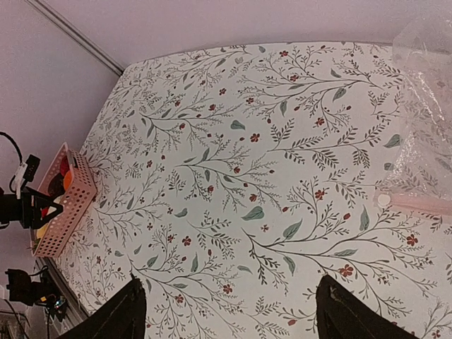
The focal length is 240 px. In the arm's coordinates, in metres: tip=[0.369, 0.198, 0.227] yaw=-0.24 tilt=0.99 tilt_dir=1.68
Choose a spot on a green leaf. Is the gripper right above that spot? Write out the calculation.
Green leaf: pixel (291, 231)
Where the gripper would land: (311, 278)
Gap right in the image ≈ -0.020 m
Gap up in the image ≈ 0.066 m
Image right, in the arm's axes = (cos(yaw), sin(yaw)) = (cos(-0.24), sin(-0.24)) = (0.971, -0.238)
Image up, in the arm's axes = (-sin(yaw), cos(yaw)) = (0.238, 0.971)
Move = gap right * image right + gap up * image up = -0.020 * (0.971, -0.238) + 0.066 * (0.238, 0.971) = (-0.004, 0.069) m
Target = tip + move = (0.369, 0.198) + (-0.004, 0.069) = (0.365, 0.267) m
Distance to move = sqrt((-0.004)^2 + 0.069^2) = 0.069 m
Lined up (within 0.02 m)? 0.069 >= 0.02, so no
